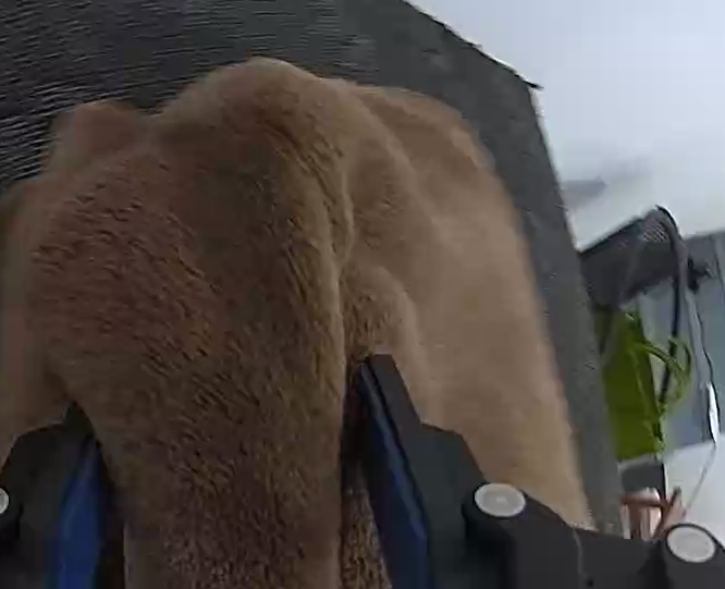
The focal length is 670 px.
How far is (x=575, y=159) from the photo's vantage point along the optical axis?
45.06 inches

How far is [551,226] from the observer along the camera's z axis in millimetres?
655

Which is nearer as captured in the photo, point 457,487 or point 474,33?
point 457,487

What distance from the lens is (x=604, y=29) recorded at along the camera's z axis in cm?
64.4

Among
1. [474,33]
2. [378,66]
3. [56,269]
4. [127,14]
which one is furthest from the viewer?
[474,33]

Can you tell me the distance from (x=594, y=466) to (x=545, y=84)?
0.45m

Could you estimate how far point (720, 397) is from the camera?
3.13m

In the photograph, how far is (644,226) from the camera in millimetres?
1175

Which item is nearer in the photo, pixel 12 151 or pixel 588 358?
pixel 12 151

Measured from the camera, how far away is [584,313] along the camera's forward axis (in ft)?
2.20

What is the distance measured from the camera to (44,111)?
8.27 inches

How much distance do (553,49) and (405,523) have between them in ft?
2.23

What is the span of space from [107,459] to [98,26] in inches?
8.22

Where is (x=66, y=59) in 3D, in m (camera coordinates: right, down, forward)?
(-0.112, -0.089, 0.223)

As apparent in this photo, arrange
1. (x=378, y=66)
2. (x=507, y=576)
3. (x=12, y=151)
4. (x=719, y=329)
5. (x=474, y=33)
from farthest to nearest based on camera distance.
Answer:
(x=719, y=329) → (x=474, y=33) → (x=378, y=66) → (x=12, y=151) → (x=507, y=576)

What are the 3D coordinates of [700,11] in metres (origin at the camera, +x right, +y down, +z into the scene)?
(0.401, -0.295, 0.634)

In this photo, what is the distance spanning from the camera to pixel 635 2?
0.59 m

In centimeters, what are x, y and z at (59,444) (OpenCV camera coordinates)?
(-4.6, 2.5, 9.3)

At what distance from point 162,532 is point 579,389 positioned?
574mm

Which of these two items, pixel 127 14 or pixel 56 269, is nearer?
pixel 56 269

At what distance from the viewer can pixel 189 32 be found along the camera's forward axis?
28.8 centimetres

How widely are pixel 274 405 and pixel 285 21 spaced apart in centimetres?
30.9

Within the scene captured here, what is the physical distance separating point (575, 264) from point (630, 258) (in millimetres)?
527
